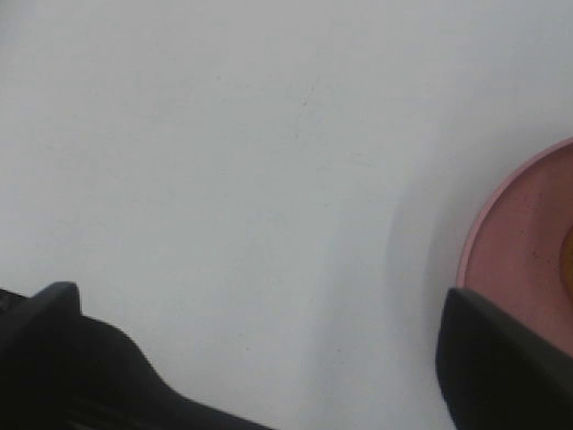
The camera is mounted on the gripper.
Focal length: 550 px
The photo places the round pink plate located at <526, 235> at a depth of 316 mm.
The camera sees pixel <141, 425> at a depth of 312 mm.
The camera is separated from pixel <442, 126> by 341 mm.
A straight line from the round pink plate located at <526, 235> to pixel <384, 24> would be 156 mm long.
